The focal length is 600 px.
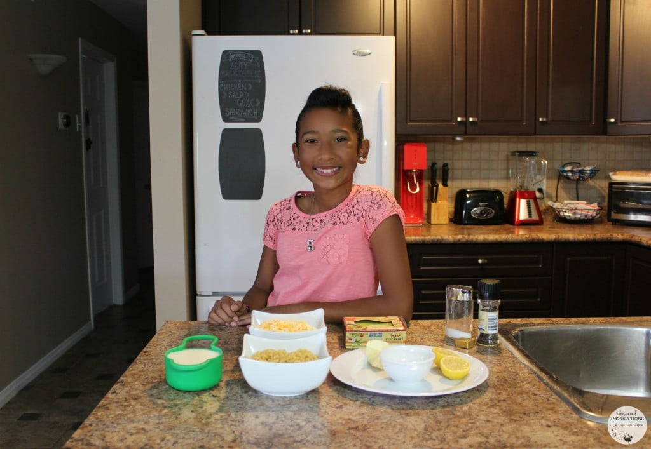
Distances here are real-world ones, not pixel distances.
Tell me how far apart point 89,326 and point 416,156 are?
2.80 meters

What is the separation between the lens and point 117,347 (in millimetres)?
4055

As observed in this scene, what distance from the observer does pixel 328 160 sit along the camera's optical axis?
1.54 metres

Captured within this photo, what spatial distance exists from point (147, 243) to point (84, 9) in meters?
3.21

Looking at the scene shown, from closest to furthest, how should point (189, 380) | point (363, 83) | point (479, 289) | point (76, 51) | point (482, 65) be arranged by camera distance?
point (189, 380)
point (479, 289)
point (363, 83)
point (482, 65)
point (76, 51)

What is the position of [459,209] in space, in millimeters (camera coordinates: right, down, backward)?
(737, -80, -3297)

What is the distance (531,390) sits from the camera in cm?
104

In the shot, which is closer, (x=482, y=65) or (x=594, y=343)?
(x=594, y=343)

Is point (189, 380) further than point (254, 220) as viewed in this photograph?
No

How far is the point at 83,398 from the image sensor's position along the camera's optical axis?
10.4 ft

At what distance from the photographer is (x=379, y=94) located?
262 centimetres

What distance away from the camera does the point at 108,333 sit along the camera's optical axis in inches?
173

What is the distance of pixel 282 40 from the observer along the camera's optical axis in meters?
2.61

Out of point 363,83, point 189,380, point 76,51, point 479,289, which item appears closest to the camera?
point 189,380

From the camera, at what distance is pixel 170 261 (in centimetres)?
265

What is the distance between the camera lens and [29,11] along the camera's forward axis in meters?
3.44

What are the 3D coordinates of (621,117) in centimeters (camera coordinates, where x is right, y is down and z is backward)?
(156, -57, -317)

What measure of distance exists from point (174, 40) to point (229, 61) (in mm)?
249

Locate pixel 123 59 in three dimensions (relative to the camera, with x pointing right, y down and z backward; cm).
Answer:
(-180, -147, -536)

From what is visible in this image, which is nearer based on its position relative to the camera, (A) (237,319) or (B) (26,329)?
(A) (237,319)

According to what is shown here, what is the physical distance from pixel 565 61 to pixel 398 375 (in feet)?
8.63

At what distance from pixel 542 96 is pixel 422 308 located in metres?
1.29

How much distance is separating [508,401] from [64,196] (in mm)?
3656
